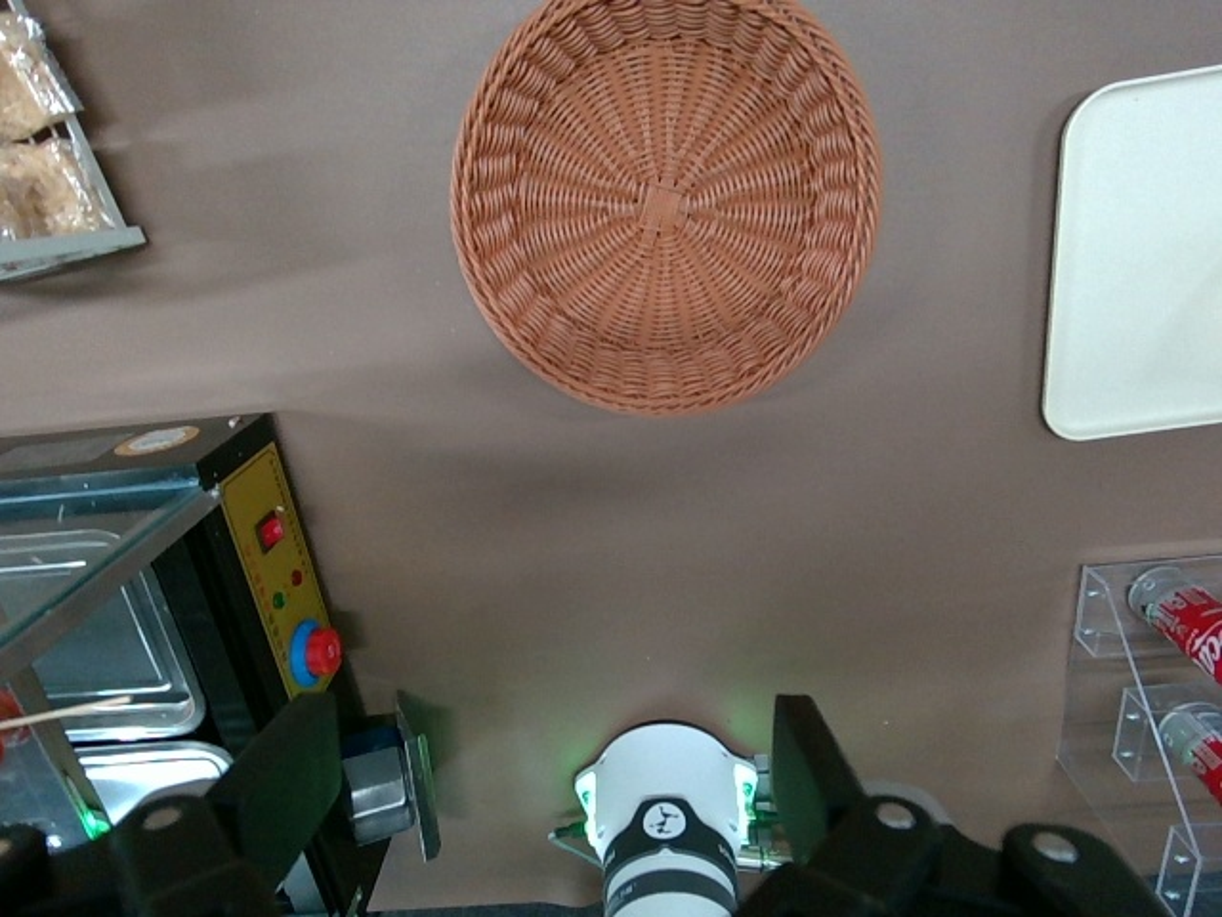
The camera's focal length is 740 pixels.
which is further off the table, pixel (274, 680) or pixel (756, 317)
pixel (274, 680)
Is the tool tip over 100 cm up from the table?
nope
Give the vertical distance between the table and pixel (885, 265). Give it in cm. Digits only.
0.0
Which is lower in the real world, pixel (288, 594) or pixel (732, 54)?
pixel (732, 54)
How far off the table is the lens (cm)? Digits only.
58.6
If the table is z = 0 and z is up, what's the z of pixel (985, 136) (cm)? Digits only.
0.0
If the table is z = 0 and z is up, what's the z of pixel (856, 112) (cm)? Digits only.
5.7
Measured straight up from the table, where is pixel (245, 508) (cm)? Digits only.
8.9
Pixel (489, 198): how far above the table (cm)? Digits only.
3.3
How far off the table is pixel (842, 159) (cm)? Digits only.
4.0
